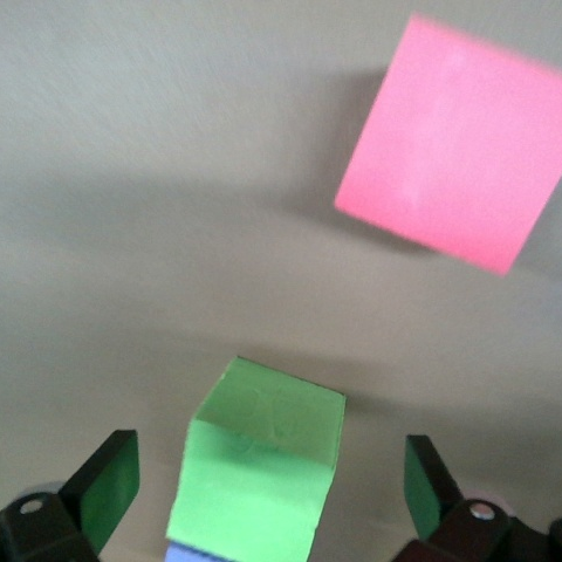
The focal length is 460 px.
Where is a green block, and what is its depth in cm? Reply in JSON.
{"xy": [265, 432], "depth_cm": 17.9}
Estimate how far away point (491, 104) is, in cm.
13.1
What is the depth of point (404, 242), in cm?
20.3
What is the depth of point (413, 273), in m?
0.21
